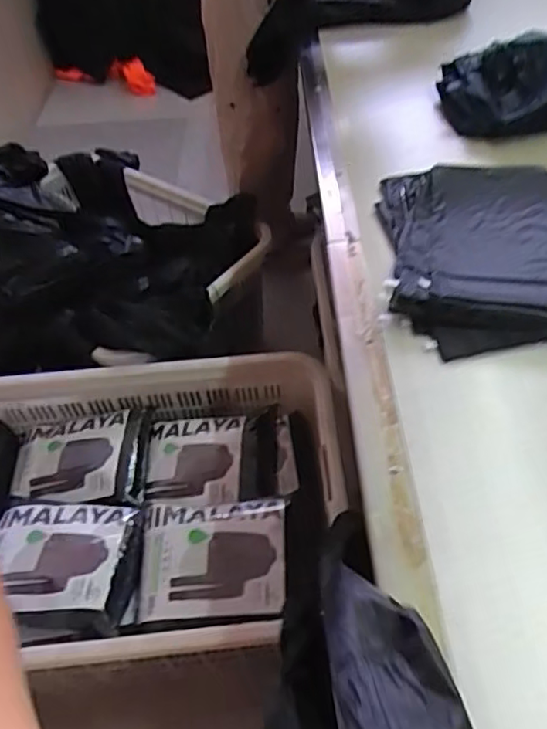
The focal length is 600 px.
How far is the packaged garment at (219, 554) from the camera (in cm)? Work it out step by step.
Edge pixels: (141, 564), (285, 564)
Physical size ≈ 25.4 cm
Apparent size = 285 - 141 = 144 px
Distance from the camera = focal length * physical size / apparent size = 600 * 25.4 / 144 = 105.8 cm
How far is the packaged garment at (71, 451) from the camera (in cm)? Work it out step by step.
Edge pixels: (17, 458), (143, 458)
Physical size ≈ 26.2 cm
Apparent size = 143 - 17 = 126 px
Distance from the camera = focal length * physical size / apparent size = 600 * 26.2 / 126 = 124.8 cm
